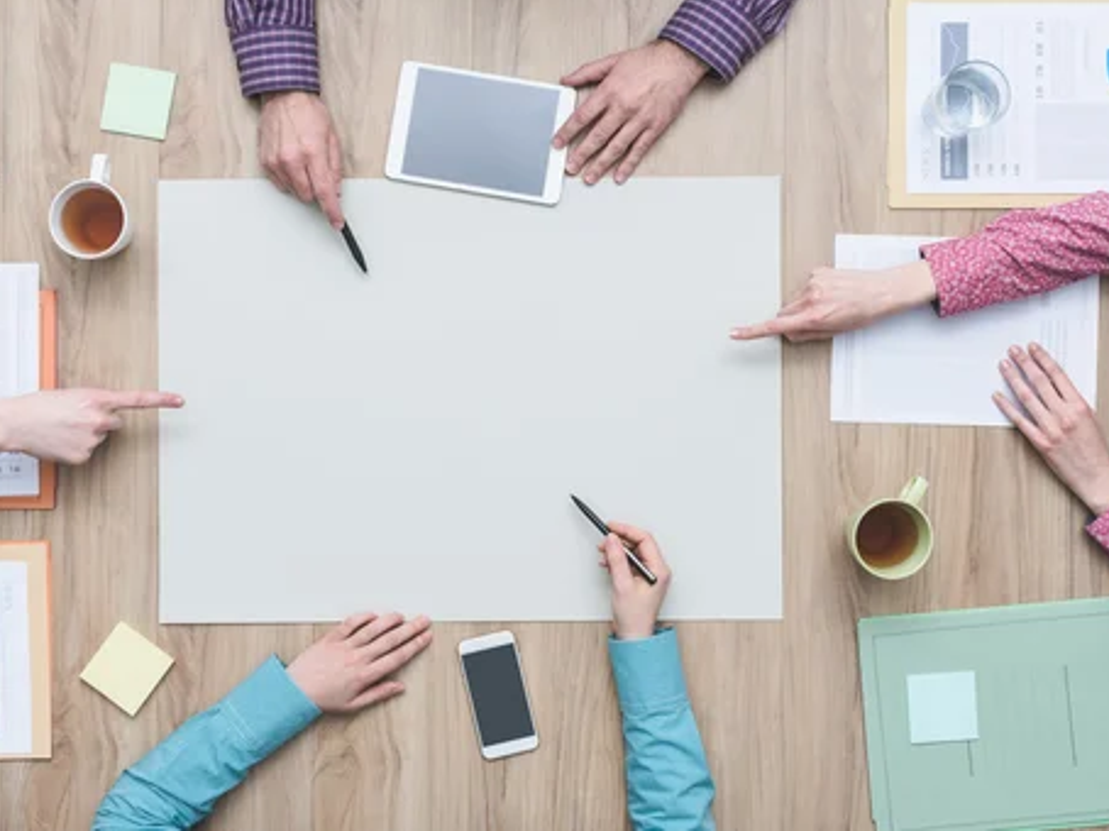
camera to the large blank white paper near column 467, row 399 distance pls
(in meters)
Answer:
roughly 1.60 m
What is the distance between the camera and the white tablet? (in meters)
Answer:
roughly 1.60 m
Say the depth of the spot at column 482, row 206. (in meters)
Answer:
roughly 1.59 m
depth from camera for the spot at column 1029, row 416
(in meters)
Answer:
roughly 1.60 m
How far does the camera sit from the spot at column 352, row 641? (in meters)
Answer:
roughly 1.59 m
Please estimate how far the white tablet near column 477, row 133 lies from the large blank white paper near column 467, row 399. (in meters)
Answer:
roughly 0.30 m
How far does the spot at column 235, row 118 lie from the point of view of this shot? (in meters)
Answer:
roughly 1.60 m
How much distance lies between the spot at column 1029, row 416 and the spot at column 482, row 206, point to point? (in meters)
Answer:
roughly 0.67 m
